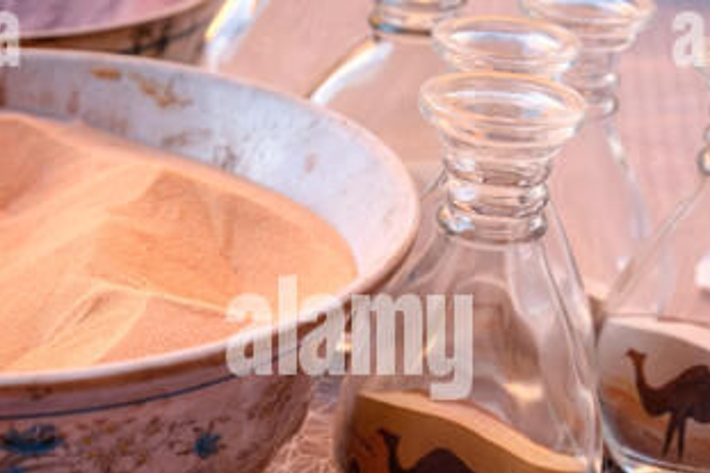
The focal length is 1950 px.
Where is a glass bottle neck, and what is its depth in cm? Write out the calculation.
Pixel: (494, 197)
Edges: (446, 190), (544, 206)
Apparent size = √((544 − 446)² + (206 − 190)²) = 99 px
Physical size ≈ 2.3 cm
Depth = focal length × physical size / apparent size = 1950 × 2.3 / 99 = 45.3 cm
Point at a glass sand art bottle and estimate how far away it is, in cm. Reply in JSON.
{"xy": [473, 362], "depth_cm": 45.1}
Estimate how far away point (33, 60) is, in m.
0.54
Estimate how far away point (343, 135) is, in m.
0.51
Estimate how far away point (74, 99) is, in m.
0.54
